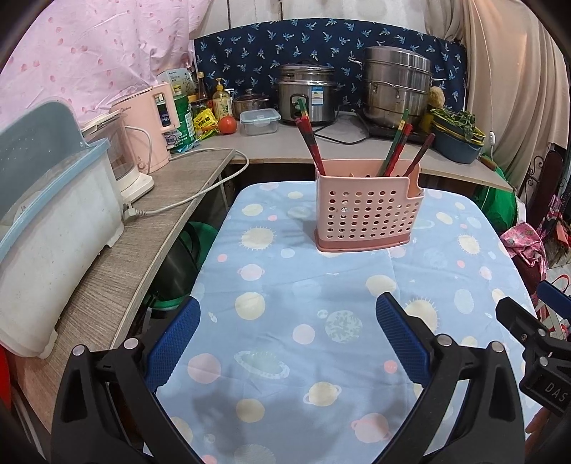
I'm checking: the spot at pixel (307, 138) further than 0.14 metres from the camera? Yes
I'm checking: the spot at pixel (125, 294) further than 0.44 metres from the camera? No
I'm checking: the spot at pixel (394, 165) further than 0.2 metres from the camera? Yes
